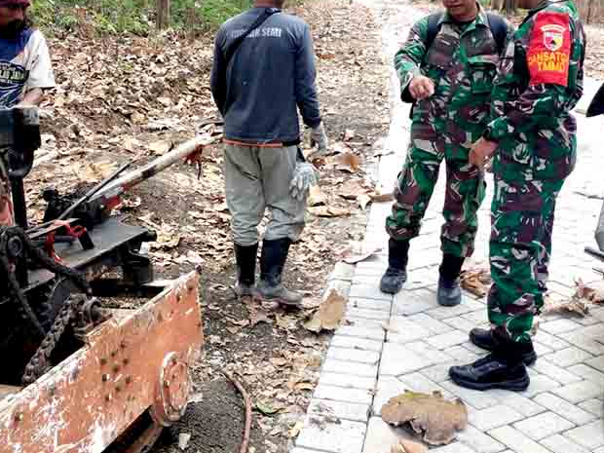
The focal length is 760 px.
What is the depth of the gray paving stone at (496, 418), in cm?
377.9
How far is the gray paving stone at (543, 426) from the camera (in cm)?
369.8
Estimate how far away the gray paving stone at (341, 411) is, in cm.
384.8
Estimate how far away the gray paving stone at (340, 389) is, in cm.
399.8
